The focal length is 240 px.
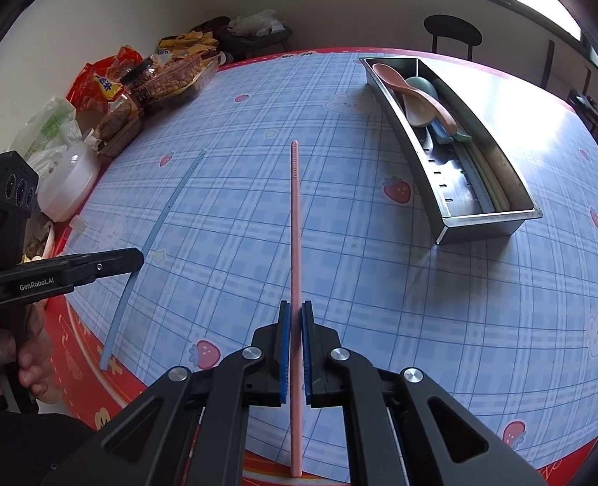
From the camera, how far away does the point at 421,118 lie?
206 mm

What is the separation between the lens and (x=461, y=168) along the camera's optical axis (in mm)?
187

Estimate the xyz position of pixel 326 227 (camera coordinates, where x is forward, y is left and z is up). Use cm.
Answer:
(19.3, -2.2, 1.2)

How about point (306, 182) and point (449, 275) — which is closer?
point (449, 275)

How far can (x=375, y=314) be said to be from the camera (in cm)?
15.2

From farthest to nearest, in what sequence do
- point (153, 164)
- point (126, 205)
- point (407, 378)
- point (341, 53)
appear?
point (341, 53), point (153, 164), point (126, 205), point (407, 378)

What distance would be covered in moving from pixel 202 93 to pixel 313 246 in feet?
1.505

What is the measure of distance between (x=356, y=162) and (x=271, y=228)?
104mm

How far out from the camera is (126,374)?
0.169 metres

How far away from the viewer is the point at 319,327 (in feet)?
0.332

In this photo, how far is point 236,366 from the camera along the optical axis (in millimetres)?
72

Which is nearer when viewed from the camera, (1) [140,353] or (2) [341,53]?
(1) [140,353]

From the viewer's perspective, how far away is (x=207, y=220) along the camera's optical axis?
22.9cm

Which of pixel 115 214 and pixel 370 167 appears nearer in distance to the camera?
pixel 370 167

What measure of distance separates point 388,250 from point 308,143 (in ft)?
0.485

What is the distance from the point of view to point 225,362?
7.4 cm

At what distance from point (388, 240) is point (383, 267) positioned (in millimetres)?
23

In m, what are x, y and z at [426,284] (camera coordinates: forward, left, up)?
(0.152, -0.091, -0.030)

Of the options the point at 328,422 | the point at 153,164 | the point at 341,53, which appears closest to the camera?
the point at 328,422

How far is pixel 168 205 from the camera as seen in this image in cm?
25.4

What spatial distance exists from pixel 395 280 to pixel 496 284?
0.087 m

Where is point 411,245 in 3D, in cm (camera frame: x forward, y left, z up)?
(16.8, -8.6, -0.2)

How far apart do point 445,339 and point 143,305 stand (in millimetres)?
269
